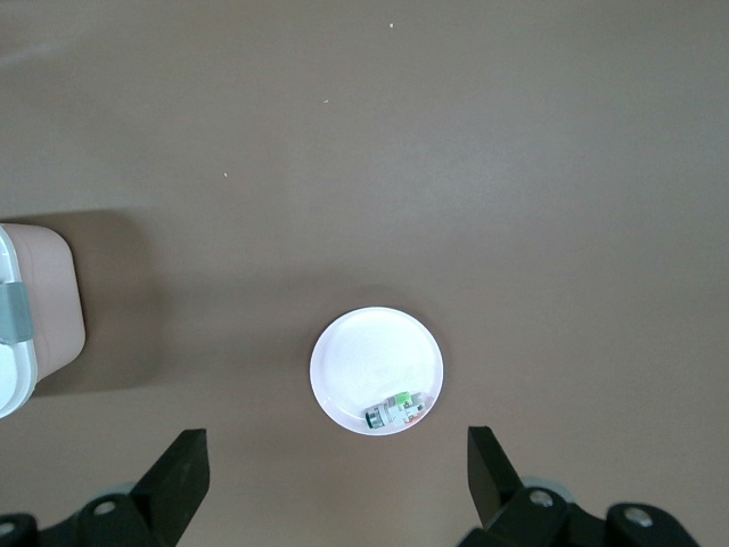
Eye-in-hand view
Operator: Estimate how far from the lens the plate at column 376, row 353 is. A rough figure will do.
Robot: around 62 centimetres
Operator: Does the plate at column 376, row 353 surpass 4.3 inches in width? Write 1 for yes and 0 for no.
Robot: 1
